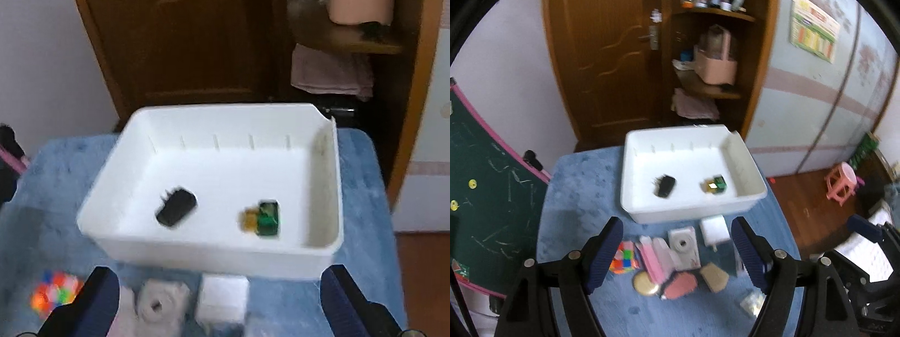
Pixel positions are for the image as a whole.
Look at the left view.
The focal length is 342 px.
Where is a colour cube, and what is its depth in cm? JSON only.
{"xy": [56, 291], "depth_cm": 35.6}
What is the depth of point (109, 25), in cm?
134.0
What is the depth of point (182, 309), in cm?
35.7
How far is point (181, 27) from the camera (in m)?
1.311
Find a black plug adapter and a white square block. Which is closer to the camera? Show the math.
Black plug adapter: pixel (176, 208), depth ~ 45.3 cm
White square block: pixel (223, 297), depth ~ 35.1 cm
Depths: 35.1 < 45.3
Answer: white square block
